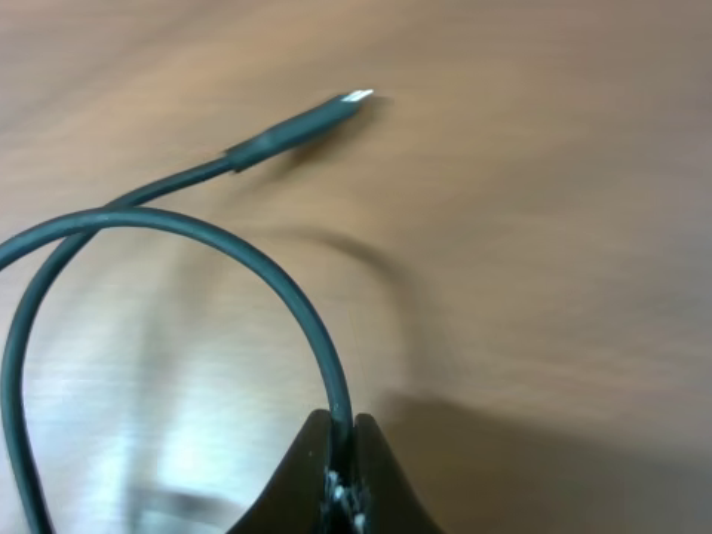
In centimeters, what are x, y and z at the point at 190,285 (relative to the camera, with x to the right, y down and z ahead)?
(-4.4, 0.5, 12.8)

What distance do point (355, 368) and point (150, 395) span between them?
0.054 meters

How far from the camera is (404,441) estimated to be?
10.6cm

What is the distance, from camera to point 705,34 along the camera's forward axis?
0.115 metres

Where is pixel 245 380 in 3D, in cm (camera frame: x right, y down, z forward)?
(-2.7, 2.8, 11.7)

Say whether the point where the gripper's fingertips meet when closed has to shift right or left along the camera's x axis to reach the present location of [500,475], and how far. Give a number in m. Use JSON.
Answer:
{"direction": "right", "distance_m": 0.032}

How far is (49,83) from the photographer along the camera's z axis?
161 millimetres

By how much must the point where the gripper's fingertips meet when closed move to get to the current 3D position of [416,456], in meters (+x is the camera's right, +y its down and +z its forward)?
(0.016, 0.007, 0.009)

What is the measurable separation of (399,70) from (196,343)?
91 millimetres

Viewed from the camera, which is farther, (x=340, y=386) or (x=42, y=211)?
(x=42, y=211)

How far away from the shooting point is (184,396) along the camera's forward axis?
120mm

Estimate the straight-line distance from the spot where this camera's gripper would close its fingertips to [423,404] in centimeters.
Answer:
2.1

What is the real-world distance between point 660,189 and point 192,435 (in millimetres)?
123

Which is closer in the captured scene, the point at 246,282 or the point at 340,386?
the point at 340,386

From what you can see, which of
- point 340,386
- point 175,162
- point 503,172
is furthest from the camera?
point 175,162

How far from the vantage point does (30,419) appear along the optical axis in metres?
0.128

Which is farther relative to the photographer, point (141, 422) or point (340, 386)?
point (141, 422)

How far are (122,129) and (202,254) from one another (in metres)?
0.054

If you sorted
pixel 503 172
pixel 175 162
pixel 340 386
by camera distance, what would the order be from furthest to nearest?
pixel 175 162, pixel 503 172, pixel 340 386

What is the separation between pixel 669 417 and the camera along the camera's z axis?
0.096m

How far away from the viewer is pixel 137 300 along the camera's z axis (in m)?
0.130

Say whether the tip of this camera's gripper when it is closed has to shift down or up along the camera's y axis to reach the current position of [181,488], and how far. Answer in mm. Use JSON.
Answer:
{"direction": "down", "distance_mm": 19}

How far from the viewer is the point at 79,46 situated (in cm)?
16.3

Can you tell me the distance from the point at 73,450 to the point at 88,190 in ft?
0.245

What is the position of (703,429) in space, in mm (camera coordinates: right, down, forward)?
(68, 32, 94)

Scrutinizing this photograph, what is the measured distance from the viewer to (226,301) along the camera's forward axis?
12.4 centimetres
